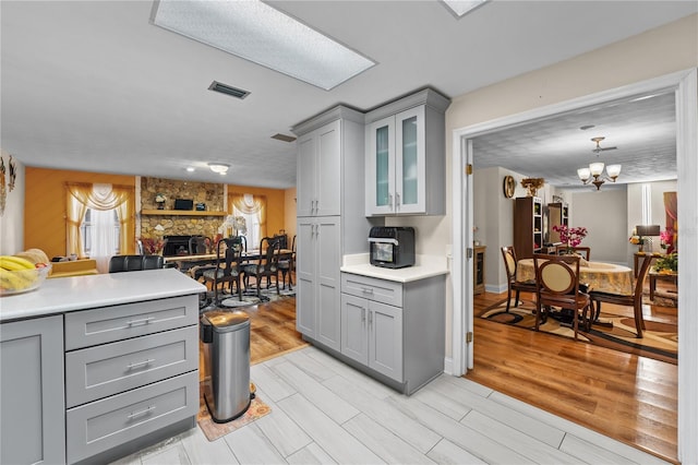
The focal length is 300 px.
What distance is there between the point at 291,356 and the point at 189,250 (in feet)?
18.9

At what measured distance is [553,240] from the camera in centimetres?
730

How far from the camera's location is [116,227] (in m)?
6.89

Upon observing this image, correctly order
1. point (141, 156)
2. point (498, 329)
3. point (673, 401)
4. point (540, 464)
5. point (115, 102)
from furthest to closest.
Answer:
point (141, 156) → point (498, 329) → point (115, 102) → point (673, 401) → point (540, 464)

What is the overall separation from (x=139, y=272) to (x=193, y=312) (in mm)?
942

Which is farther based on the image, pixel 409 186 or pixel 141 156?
pixel 141 156

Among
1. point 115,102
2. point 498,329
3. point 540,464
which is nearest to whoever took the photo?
point 540,464

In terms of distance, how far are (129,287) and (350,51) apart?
202 centimetres

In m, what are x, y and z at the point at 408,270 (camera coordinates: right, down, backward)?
(0.52, 0.33, -2.61)

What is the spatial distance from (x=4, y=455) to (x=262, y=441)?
3.75ft

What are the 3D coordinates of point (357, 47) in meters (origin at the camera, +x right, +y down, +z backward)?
(0.05, -1.15, -1.85)

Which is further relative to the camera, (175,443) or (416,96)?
(416,96)

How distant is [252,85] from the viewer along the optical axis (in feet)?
7.84

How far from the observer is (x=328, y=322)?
289cm

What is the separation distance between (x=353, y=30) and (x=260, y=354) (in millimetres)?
2881

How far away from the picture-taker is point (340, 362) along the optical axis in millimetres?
2814

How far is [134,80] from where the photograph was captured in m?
2.28

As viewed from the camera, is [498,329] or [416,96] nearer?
[416,96]

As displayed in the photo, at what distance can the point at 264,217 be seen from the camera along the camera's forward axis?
9234mm

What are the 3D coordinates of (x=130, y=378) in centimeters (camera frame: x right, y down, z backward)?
(-119, 80, -162)

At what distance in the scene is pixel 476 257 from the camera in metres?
5.31

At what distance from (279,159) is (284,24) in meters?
3.54

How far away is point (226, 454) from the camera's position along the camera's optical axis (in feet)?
5.55
